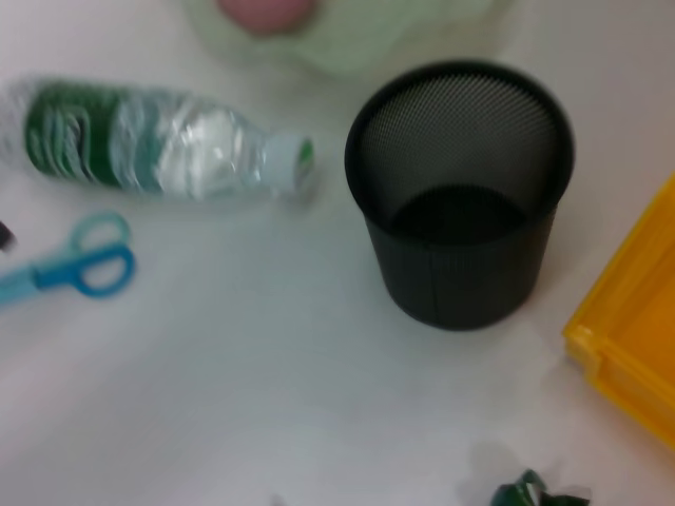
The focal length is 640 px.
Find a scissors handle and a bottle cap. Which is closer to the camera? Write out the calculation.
Scissors handle: pixel (71, 273), depth ≈ 35.6 cm
Bottle cap: pixel (287, 169), depth ≈ 32.0 cm
Compare the depths: 32.0 < 35.6
Closer: bottle cap
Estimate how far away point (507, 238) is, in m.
0.22
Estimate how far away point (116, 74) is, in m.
0.42
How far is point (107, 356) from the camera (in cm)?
33.7
